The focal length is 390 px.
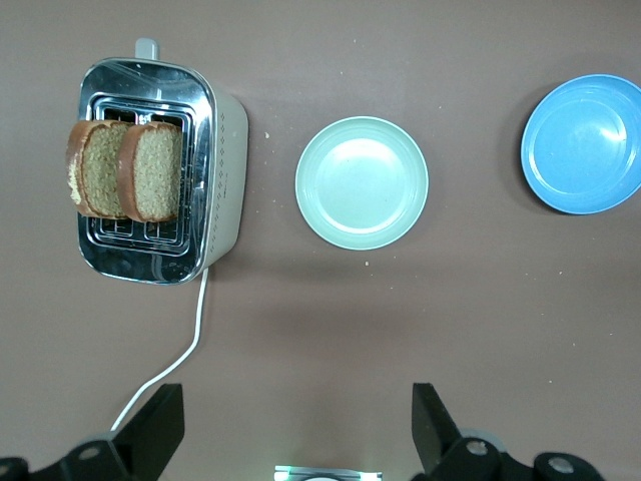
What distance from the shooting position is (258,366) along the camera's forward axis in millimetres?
670

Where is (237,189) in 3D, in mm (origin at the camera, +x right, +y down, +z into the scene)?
(-124, -79, 558)

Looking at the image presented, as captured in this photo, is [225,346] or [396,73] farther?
[225,346]

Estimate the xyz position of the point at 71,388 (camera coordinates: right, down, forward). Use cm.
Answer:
(-45.2, 25.7, 68.9)

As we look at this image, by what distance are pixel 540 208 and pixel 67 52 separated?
30.02 inches

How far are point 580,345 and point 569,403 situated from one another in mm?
109

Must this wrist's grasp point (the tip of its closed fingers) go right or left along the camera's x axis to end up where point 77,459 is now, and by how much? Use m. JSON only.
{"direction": "left", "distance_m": 0.054}

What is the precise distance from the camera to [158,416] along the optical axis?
128mm

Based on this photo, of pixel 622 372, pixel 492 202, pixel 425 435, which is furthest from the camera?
pixel 622 372

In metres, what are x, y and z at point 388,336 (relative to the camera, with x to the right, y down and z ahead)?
(0.108, 0.153, 0.652)

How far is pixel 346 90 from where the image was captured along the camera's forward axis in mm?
580

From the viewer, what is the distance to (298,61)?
574 millimetres

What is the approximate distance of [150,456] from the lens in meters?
0.122

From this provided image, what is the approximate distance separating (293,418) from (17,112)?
2.208 ft

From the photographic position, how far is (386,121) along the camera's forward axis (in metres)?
0.564

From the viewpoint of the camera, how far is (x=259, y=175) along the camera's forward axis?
1.993 ft

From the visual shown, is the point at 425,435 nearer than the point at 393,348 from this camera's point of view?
Yes

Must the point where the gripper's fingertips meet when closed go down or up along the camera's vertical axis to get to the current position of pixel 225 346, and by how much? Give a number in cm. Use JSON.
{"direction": "down", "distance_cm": 11.1}

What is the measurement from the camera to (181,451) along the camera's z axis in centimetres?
70.8

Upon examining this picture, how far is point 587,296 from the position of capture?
628 mm

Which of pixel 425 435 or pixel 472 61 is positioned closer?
pixel 425 435

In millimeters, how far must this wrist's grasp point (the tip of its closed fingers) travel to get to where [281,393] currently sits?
555

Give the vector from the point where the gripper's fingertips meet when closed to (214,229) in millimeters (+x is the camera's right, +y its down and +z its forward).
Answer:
(-124, -81, 313)

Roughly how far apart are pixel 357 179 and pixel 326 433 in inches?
17.72

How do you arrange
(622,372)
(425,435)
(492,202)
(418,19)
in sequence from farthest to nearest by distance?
(622,372) → (492,202) → (418,19) → (425,435)

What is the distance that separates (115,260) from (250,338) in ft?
0.915

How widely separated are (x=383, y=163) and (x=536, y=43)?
0.279 metres
